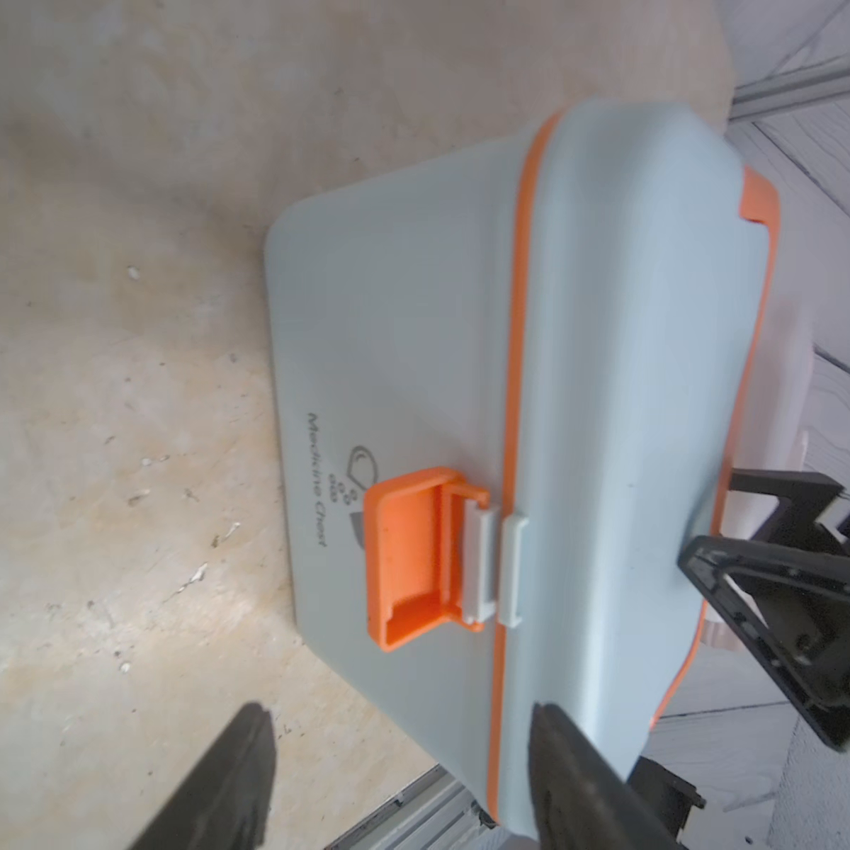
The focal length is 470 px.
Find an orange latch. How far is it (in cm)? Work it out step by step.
Pixel: (416, 506)
Endpoints: (424, 469), (431, 628)
Size in pixels = sqrt((431 - 424)^2 + (628 - 469)^2) = 159 px
Physical size: about 4.5 cm
Distance = focal length * physical size / size in pixels = 470 * 4.5 / 159 = 13.3 cm
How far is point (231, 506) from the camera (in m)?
0.21
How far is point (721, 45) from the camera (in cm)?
54.6
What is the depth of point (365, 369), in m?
0.16
